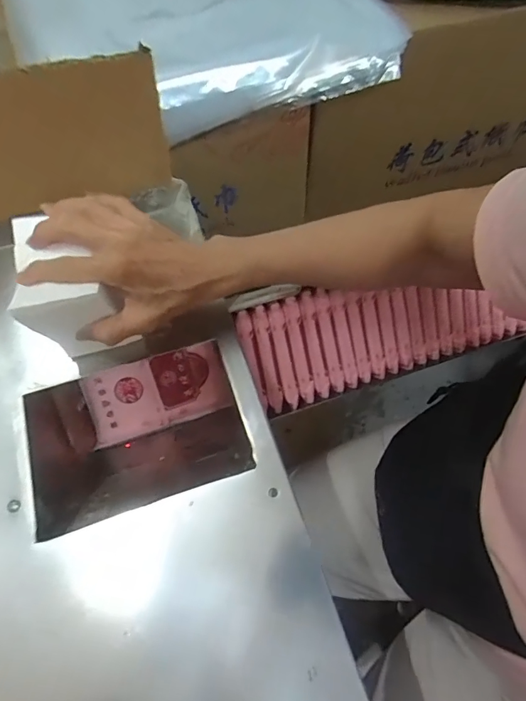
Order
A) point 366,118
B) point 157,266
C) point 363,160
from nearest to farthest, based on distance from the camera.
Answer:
1. point 157,266
2. point 366,118
3. point 363,160

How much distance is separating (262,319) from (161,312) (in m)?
0.133

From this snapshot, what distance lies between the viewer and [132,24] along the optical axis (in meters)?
0.541

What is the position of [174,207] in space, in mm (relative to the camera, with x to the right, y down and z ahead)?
(-95, -155, 480)

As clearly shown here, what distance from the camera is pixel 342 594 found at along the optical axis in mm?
507

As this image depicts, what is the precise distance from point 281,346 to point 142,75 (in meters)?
0.273

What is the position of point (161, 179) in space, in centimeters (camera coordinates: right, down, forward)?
(-10.6, -17.8, 46.0)

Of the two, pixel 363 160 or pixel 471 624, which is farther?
pixel 363 160

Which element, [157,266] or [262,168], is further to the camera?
[262,168]

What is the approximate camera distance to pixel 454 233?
1.259 ft

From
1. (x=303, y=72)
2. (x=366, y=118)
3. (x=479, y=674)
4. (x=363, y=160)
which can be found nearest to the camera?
(x=479, y=674)

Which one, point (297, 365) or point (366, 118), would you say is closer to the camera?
point (297, 365)

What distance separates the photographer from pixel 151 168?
1.461 ft

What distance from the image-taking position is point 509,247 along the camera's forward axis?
0.297 metres

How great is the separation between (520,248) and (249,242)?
0.204 m

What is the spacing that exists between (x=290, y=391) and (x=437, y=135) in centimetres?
47.3

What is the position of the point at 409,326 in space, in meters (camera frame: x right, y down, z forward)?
(0.165, -0.027, 0.498)

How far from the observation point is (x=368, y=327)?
49.0cm

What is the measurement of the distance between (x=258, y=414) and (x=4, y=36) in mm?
524

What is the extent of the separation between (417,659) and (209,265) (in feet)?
1.444

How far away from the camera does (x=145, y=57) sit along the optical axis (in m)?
0.349

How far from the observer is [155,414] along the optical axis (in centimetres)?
51.7

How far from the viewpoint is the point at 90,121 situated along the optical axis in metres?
0.381
